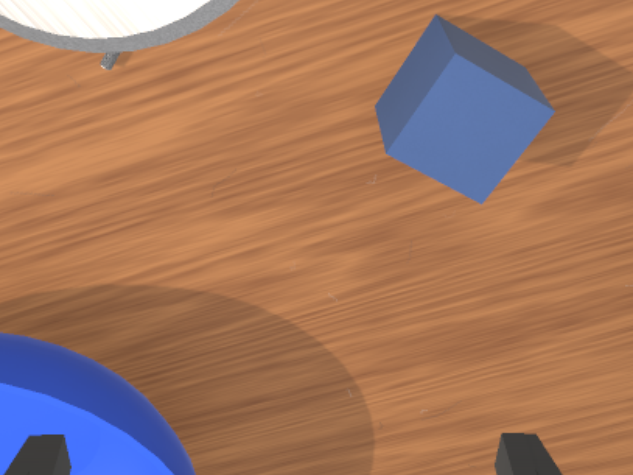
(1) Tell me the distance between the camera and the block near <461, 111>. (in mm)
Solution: 237 millimetres
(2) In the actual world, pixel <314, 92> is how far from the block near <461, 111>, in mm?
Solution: 53 millimetres
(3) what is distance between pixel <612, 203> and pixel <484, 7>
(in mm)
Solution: 87 millimetres
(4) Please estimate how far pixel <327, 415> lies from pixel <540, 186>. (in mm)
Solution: 128 millimetres
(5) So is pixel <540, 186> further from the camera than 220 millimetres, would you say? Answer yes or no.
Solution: yes
